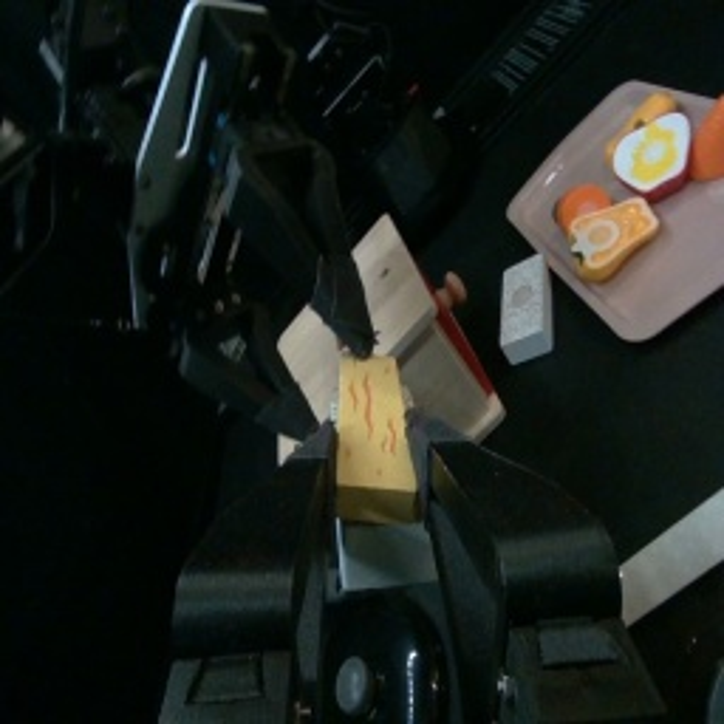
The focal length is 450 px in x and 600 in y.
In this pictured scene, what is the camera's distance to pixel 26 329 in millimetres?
557

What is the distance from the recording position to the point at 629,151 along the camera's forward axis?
37.3 cm

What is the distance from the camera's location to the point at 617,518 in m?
0.275

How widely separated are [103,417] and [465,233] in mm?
504

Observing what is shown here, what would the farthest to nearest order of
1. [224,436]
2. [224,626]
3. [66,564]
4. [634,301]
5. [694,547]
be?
[224,436] > [66,564] > [634,301] > [694,547] > [224,626]

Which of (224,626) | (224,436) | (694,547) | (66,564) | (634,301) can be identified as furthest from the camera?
(224,436)

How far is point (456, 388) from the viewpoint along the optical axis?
1.161 ft

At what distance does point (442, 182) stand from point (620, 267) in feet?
0.914

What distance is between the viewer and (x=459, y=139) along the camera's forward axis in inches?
24.76

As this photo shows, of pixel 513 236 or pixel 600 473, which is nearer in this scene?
pixel 600 473

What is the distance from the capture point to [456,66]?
73.3cm

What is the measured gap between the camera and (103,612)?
18.76 inches

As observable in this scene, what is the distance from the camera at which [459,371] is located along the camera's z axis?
348mm

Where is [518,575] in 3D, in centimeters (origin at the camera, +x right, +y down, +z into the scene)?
(2.5, 2.5, 7.1)

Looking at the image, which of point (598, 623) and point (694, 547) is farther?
point (694, 547)

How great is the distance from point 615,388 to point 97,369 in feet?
2.057

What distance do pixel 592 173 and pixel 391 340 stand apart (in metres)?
0.264

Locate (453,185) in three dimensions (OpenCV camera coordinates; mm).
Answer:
(119, -177, 577)

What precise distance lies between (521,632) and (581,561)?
0.013 m

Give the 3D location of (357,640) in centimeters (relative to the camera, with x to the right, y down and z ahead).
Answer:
(-0.3, 15.2, 32.5)

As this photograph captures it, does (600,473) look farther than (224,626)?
Yes

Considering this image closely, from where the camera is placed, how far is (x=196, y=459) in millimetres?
680

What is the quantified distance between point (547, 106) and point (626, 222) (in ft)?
0.828
